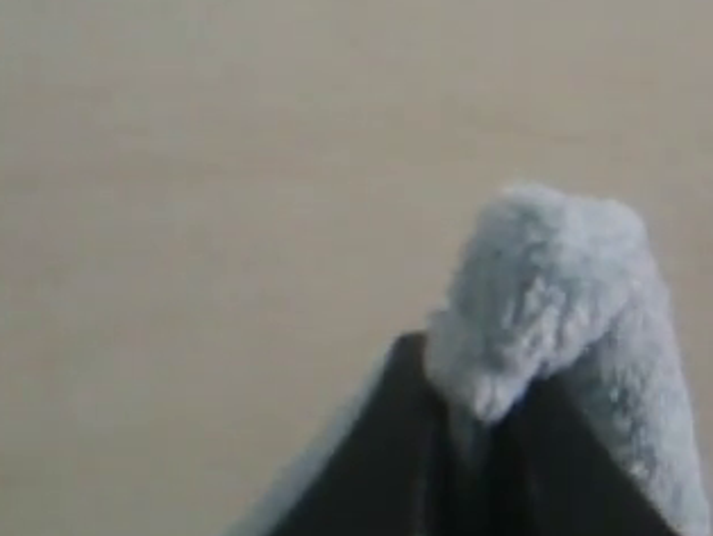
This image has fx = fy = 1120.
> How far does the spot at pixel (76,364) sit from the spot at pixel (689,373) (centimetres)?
About 17.8 cm apart.
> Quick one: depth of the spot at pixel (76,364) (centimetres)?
34.1 cm, roughly.
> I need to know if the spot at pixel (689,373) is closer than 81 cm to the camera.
Yes
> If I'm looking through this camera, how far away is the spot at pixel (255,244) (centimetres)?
That's 35.1 cm.
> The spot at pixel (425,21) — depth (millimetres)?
372 mm from the camera.
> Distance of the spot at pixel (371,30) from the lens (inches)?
Its depth is about 14.7 in.
